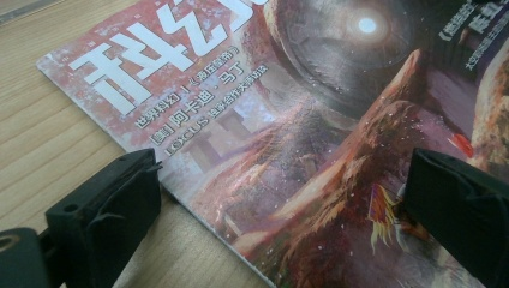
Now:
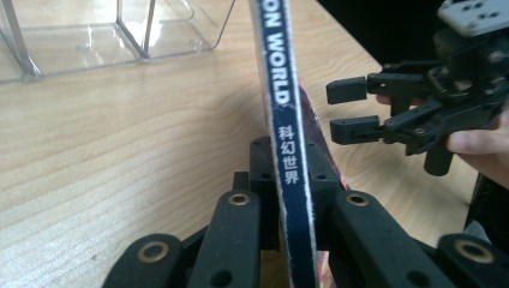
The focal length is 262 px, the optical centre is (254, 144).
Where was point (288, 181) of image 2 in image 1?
moved
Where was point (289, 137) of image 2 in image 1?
moved
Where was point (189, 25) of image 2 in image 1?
out of view
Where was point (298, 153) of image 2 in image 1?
moved
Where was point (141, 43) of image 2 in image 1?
out of view
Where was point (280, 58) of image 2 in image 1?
moved
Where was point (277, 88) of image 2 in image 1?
moved
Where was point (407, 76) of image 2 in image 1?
moved
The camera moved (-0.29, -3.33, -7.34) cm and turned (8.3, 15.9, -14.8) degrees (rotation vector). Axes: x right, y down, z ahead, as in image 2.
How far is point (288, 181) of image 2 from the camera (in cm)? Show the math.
Same point in image 1: it moved, so can't triangulate
Estimated depth ≈ 6.4 cm
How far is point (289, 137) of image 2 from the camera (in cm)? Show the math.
Same point in image 1: it moved, so can't triangulate
Estimated depth ≈ 6.2 cm
